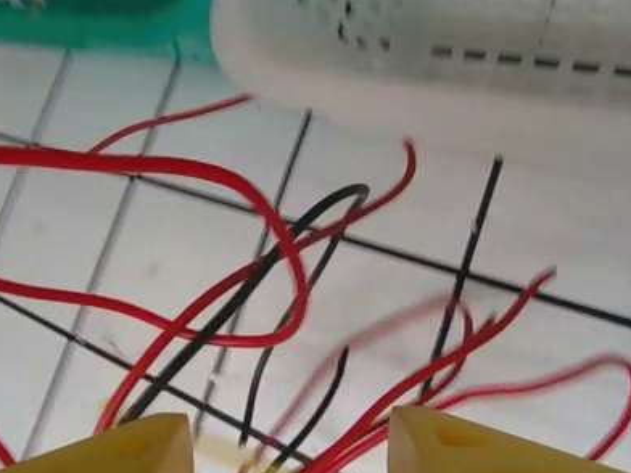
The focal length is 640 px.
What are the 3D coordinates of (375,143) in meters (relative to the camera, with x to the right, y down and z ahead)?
(0.029, -0.045, 0.309)

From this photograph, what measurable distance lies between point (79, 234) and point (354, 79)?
24.1 centimetres

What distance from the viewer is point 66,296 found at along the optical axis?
364 mm

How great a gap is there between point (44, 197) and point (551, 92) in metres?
0.30

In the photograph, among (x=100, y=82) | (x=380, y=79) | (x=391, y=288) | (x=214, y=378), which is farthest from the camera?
(x=100, y=82)

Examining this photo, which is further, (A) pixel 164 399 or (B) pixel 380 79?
(A) pixel 164 399

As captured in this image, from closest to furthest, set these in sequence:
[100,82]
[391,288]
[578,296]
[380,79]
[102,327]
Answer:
[380,79] → [578,296] → [391,288] → [102,327] → [100,82]

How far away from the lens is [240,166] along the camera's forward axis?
33.9 cm

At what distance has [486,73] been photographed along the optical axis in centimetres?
28.8

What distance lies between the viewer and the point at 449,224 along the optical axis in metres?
0.28

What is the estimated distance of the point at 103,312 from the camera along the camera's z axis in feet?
1.17

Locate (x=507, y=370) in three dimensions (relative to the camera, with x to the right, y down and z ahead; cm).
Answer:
(7.7, 5.3, 26.2)

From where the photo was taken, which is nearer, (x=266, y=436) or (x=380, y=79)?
(x=380, y=79)

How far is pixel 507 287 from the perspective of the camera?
0.27 m

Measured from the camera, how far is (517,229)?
0.895 feet

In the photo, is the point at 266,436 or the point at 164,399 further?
the point at 164,399

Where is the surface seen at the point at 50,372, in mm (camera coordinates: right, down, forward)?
(-154, 79, 362)

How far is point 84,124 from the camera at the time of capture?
39.8cm

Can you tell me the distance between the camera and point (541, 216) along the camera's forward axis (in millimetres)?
270

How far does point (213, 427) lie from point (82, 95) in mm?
232

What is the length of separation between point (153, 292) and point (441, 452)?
28.7 cm

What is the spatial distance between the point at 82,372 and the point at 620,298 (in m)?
0.27
